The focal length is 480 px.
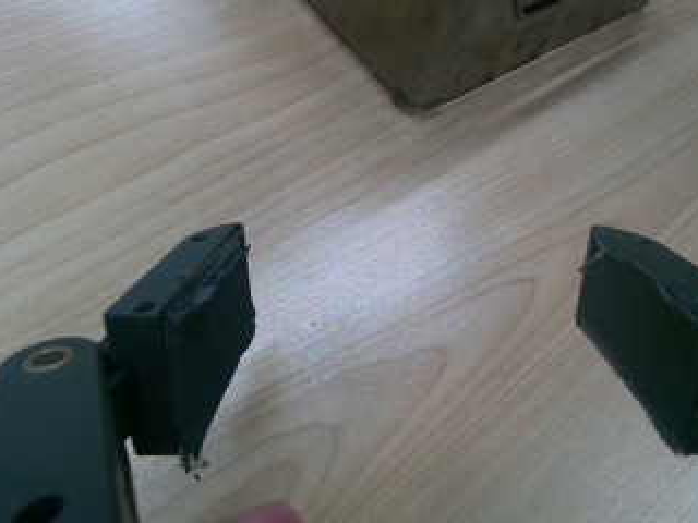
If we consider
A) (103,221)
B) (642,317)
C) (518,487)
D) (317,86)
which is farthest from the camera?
(317,86)

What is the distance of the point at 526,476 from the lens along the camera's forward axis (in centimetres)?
12.2

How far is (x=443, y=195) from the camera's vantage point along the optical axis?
159mm

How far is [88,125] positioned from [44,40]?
0.139 ft

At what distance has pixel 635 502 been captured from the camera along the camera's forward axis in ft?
0.397

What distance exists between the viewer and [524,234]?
0.154 metres

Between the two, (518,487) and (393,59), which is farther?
(393,59)

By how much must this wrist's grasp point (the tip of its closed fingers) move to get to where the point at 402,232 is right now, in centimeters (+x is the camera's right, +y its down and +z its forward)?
(0.4, -0.5, 4.4)

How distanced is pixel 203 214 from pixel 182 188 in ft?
0.039

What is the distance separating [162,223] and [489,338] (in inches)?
4.08

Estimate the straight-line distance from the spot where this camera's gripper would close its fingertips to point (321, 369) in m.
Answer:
0.046

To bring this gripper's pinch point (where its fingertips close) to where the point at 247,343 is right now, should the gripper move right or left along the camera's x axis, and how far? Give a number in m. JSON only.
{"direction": "left", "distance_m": 0.035}

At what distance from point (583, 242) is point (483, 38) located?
7.7 centimetres

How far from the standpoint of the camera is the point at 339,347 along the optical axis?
134 mm

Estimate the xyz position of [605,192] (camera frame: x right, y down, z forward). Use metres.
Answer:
(0.093, -0.025, 0.165)

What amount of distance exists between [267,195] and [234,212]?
1.2 centimetres

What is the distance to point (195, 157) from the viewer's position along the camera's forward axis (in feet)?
0.515

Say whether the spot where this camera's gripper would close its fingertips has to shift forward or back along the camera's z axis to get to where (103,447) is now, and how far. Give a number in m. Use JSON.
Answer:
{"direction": "back", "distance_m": 0.051}

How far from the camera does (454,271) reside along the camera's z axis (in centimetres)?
14.7

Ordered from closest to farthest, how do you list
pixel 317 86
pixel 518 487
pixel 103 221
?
pixel 518 487 → pixel 103 221 → pixel 317 86

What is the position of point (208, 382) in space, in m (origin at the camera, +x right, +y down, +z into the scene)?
(-0.024, 0.021, 0.085)

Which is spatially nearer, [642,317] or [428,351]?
[642,317]

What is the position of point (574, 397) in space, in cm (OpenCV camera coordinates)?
(6.5, 4.0, 13.2)

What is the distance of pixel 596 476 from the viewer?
123 mm

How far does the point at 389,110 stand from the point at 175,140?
0.074m

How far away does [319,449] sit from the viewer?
0.122 m

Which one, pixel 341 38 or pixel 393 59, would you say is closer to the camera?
pixel 393 59
